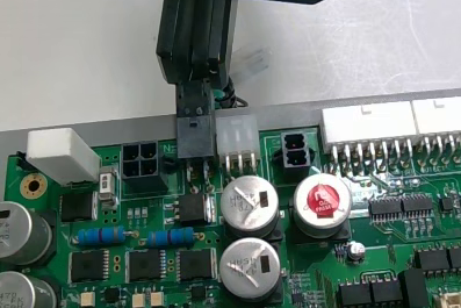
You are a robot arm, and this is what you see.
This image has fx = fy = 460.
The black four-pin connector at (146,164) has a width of 1.3 centimetres.
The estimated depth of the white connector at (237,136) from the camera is 15.3 centimetres.
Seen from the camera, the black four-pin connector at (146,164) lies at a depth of 14.6 centimetres.
